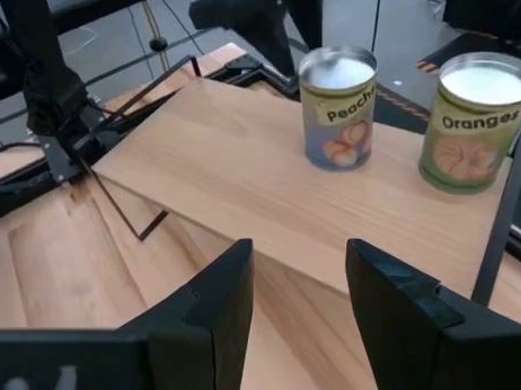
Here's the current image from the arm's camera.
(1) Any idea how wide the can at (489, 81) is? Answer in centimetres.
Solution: 6.4 cm
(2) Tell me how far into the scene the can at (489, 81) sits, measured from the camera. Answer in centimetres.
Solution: 26.8 cm
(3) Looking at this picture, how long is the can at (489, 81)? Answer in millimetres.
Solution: 116 mm
